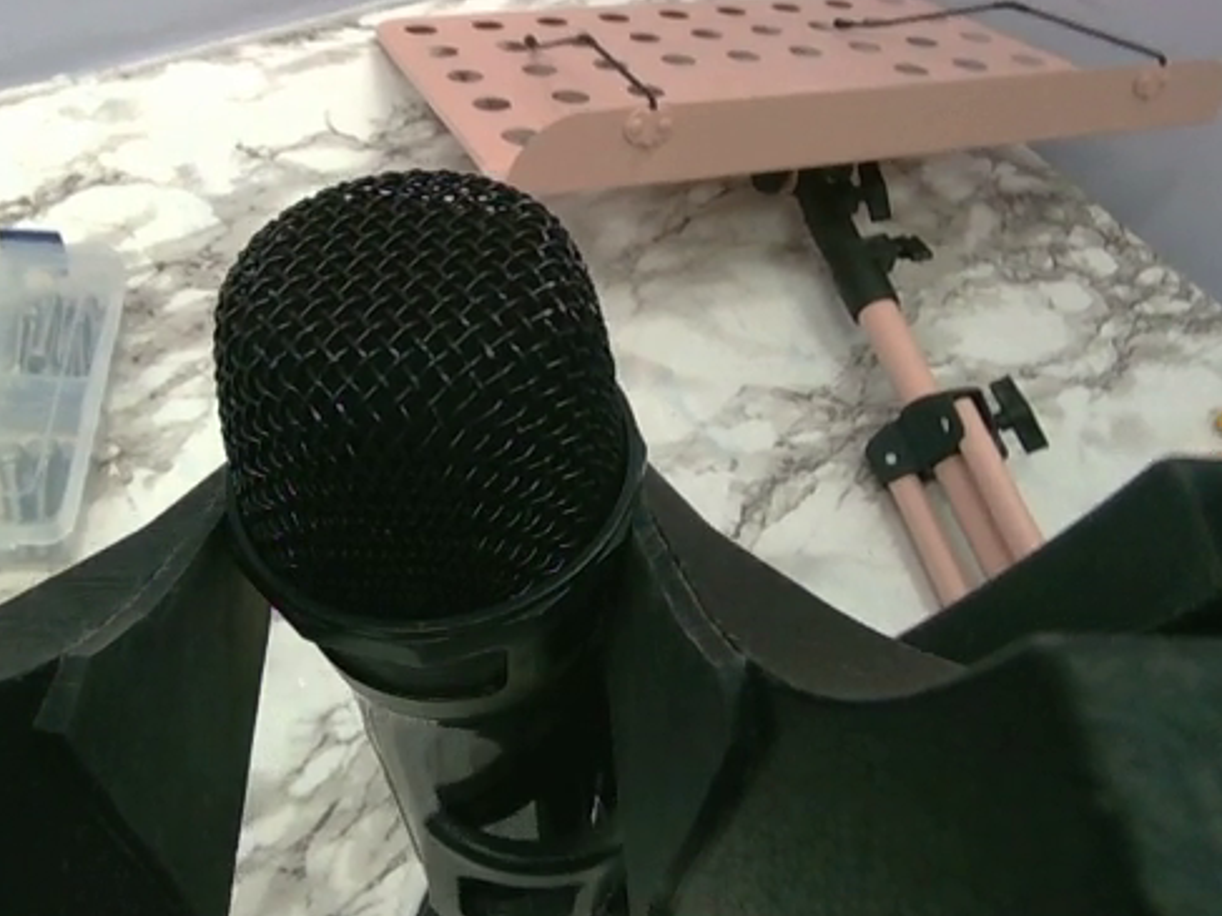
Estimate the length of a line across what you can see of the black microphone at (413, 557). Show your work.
True size ≈ 4.3 cm
Endpoints: (247, 573), (627, 538)
Apparent size = √((627 - 247)² + (573 - 538)²) = 382 px
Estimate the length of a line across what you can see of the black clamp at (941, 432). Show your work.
True size ≈ 7.4 cm
Endpoints: (866, 452), (1032, 410)
Apparent size = √((1032 - 866)² + (452 - 410)²) = 171 px
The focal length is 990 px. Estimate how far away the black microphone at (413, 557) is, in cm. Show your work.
Depth = focal length · true size / apparent size = 990 · 4.3 / 382 = 11.1 cm
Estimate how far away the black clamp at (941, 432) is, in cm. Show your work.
Depth = focal length · true size / apparent size = 990 · 7.4 / 171 = 42.8 cm
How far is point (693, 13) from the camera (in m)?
0.606
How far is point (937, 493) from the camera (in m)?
0.434
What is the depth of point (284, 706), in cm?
35.9
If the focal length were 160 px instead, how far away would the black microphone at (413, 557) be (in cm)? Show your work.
Depth = focal length · true size / apparent size = 160 · 4.3 / 382 = 1.8 cm
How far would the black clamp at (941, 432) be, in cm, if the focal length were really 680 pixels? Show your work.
Depth = focal length · true size / apparent size = 680 · 7.4 / 171 = 29.4 cm
